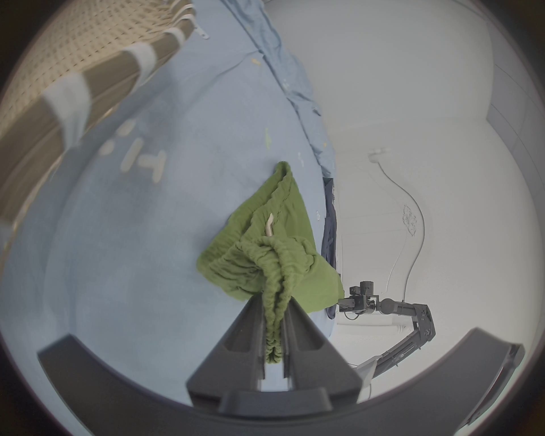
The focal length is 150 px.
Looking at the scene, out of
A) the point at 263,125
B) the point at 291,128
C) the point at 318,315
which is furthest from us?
the point at 318,315

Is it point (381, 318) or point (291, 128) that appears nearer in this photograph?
point (291, 128)

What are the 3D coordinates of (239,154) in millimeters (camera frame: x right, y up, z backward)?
(-42, 83, -181)

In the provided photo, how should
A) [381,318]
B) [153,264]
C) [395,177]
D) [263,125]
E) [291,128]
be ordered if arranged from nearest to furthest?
1. [153,264]
2. [263,125]
3. [291,128]
4. [381,318]
5. [395,177]

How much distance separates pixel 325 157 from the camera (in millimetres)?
730

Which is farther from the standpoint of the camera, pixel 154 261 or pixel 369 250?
pixel 369 250

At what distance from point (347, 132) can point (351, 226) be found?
3.837ft

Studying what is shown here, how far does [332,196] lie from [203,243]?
2.789 feet

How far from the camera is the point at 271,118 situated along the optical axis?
287 millimetres

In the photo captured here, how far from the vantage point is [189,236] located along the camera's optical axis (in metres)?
0.11

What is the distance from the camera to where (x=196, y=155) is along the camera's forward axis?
0.12 m

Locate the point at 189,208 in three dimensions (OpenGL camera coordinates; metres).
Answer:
(-0.070, 0.009, -0.114)

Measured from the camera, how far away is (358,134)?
132.1 cm

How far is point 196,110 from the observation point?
0.12m

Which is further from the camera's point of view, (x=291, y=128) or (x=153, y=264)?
(x=291, y=128)

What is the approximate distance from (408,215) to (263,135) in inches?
44.05

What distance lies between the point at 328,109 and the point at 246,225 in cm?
175.9

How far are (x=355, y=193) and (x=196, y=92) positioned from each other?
3.975 ft

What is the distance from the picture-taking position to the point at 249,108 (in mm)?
212

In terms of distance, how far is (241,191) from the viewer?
176mm

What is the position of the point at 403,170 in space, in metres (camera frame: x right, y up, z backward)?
(1.068, 0.391, -0.923)

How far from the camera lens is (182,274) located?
0.10m

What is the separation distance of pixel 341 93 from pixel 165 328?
6.095 feet
